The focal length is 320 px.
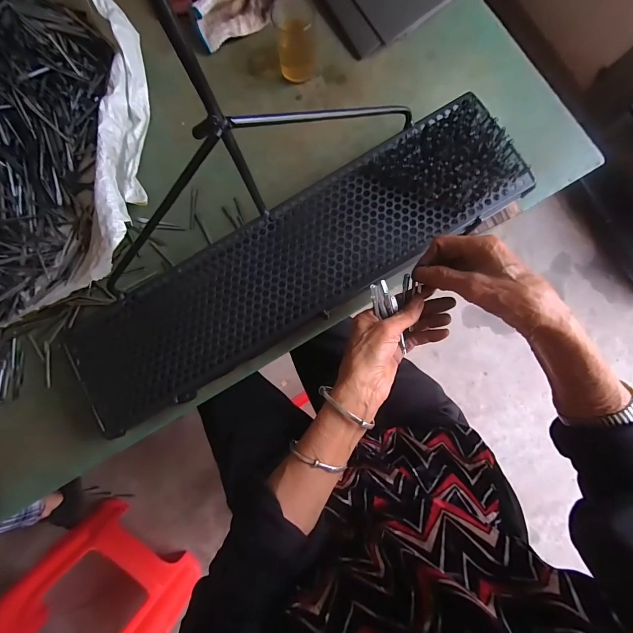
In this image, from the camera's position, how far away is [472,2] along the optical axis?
1.604ft

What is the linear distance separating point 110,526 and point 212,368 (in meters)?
0.899

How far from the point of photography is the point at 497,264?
0.289 metres

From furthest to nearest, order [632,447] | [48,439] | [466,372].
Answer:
1. [466,372]
2. [48,439]
3. [632,447]

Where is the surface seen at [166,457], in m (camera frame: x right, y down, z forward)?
(-0.477, 0.447, 1.020)

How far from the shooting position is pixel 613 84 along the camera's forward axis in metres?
1.010

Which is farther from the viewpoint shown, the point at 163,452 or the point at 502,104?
the point at 163,452

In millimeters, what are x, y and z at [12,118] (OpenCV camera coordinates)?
(-447, -290, 471)

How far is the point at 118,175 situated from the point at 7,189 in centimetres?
17.1

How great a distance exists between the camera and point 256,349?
0.399 meters

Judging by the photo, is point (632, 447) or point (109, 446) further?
point (109, 446)

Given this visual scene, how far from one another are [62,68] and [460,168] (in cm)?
57.7

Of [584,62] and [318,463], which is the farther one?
[584,62]

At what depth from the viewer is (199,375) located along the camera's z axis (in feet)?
1.299

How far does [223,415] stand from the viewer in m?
0.524

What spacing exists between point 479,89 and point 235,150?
431 millimetres

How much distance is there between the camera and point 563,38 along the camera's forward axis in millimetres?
1041

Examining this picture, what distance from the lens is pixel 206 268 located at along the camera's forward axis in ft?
1.338

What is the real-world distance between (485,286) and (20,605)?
1087mm

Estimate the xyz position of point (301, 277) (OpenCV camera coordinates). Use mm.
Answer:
(-18, -49, 399)

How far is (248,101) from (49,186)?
1.074 feet

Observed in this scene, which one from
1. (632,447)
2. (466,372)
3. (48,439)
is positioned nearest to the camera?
(632,447)

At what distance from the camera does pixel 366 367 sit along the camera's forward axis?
0.301 m
